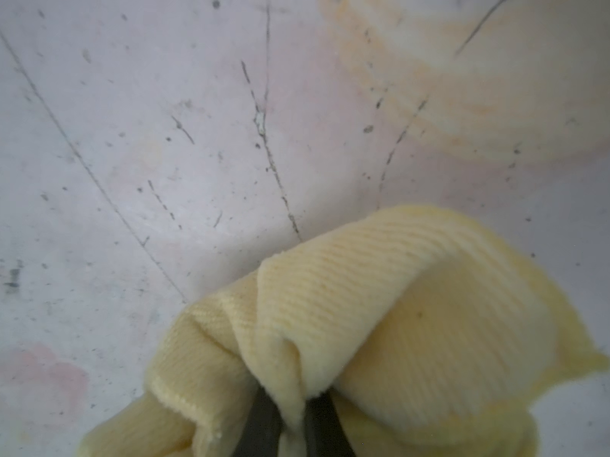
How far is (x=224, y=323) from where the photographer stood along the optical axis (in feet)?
0.272

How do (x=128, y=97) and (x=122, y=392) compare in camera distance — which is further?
(x=122, y=392)

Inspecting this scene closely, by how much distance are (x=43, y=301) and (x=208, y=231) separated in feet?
0.300

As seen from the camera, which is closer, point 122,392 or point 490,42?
point 490,42

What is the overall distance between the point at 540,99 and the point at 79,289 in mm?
198

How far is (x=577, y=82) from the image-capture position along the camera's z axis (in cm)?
9.2

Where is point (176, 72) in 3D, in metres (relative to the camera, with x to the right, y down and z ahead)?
(-0.044, -0.050, 0.084)

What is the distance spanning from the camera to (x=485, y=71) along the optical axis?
0.089 m

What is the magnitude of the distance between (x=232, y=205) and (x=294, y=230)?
27mm

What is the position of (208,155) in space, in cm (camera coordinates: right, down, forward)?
(-3.7, -2.6, 9.4)

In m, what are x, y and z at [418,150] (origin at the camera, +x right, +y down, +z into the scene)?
(0.041, -0.027, 0.097)

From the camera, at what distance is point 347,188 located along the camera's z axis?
10.0 centimetres

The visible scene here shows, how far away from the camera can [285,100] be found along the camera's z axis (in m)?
0.089

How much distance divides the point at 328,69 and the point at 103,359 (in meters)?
0.166

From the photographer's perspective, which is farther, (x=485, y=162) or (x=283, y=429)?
(x=485, y=162)

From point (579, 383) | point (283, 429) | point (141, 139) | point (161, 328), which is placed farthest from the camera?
point (579, 383)

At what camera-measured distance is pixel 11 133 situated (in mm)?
88

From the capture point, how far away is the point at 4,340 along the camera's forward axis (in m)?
0.122

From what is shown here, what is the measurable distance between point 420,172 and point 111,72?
0.377ft

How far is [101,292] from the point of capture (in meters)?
0.113

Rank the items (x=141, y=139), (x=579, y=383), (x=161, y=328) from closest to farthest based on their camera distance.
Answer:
(x=141, y=139) → (x=161, y=328) → (x=579, y=383)

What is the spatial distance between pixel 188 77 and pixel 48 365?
15.9 cm

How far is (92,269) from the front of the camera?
0.109 m
